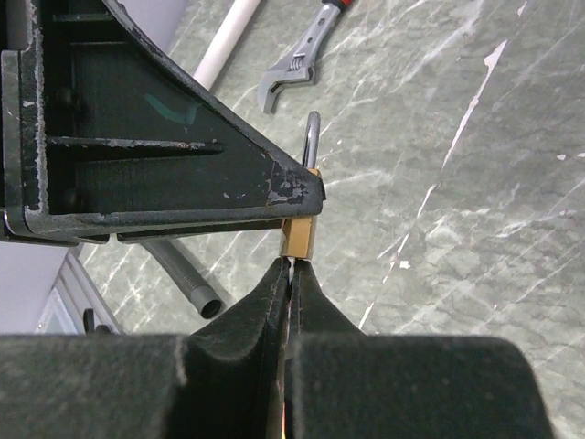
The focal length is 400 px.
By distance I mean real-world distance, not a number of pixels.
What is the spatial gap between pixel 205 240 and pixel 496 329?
30.9 centimetres

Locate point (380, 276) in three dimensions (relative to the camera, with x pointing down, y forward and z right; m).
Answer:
(0.043, 0.298, 0.067)

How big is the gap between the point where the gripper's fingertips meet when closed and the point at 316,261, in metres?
0.193

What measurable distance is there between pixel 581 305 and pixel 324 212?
19.7cm

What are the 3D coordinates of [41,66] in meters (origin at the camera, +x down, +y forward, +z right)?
(-0.041, 0.106, -0.066)

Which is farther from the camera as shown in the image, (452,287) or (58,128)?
(452,287)

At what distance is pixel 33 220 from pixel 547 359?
0.833ft

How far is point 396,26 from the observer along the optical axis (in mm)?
342

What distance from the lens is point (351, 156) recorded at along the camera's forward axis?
34.2 cm

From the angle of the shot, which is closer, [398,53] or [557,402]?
[557,402]

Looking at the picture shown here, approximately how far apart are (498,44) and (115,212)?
28.8 cm

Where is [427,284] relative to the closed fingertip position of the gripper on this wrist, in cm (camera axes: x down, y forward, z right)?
(2.8, 12.4, 9.4)

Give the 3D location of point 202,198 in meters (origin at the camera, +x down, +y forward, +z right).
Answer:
(-0.006, 0.125, -0.028)

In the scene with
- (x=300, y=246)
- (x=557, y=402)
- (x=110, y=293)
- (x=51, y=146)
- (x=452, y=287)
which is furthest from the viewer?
(x=110, y=293)

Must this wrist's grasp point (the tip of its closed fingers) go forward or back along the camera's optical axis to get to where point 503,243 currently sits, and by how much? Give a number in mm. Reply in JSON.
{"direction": "forward", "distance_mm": 99}

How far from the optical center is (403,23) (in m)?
0.338

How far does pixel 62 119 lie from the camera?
11.4 cm

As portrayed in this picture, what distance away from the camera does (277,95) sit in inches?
16.69

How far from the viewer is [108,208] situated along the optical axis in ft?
0.392

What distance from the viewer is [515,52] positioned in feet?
0.883

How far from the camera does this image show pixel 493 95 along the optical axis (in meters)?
0.273

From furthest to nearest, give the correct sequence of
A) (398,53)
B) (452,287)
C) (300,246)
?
(398,53), (452,287), (300,246)

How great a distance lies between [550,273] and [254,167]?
0.198 m

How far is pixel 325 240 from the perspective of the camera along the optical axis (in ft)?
1.114

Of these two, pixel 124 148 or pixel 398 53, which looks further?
pixel 398 53

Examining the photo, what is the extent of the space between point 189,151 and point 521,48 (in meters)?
0.259

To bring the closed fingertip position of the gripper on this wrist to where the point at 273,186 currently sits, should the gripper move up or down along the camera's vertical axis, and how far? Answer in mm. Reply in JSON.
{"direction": "up", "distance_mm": 29}
